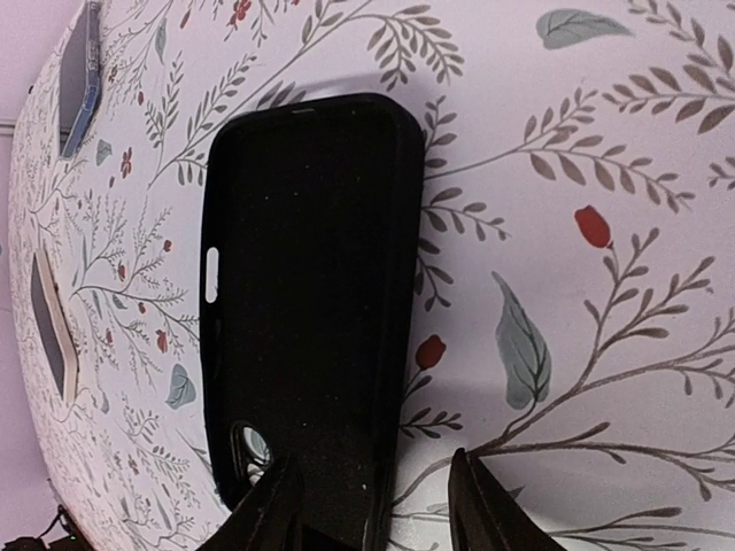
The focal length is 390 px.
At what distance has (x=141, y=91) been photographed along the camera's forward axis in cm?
17.3

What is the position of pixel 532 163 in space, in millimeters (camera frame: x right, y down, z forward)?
(37, -25, 81)

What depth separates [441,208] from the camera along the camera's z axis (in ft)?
0.307

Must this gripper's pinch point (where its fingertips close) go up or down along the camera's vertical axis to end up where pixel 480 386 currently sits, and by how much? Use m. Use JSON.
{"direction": "up", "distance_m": 0.025}

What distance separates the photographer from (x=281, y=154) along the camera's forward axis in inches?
4.37

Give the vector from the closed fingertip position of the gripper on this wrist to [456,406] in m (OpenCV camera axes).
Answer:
(0.021, -0.018, 0.001)

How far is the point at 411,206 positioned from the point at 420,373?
4.3 cm

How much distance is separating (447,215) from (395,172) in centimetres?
1.7

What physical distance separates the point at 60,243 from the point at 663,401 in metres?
0.394

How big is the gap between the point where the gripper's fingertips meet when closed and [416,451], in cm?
1.5

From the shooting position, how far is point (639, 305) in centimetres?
7.1

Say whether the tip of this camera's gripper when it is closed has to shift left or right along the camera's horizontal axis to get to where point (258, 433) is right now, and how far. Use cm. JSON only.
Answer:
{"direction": "left", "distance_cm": 4.1}

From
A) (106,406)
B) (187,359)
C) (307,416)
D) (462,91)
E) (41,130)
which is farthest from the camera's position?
(41,130)

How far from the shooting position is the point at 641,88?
6.6cm

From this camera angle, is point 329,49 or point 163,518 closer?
point 329,49

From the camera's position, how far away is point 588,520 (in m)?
0.076

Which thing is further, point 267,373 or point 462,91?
point 267,373

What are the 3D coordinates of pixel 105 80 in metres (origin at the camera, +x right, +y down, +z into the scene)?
(-0.183, -0.133, 0.205)

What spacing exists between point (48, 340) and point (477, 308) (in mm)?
379

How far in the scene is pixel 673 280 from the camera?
66 millimetres

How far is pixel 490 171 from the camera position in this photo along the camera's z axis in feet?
0.283

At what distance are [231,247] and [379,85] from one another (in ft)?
0.231

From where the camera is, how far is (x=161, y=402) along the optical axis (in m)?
0.177

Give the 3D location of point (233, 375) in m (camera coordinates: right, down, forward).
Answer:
(-0.049, 0.037, 0.132)

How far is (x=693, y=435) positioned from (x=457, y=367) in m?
0.063

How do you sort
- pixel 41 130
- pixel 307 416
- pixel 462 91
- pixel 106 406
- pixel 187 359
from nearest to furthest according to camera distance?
pixel 462 91
pixel 307 416
pixel 187 359
pixel 106 406
pixel 41 130
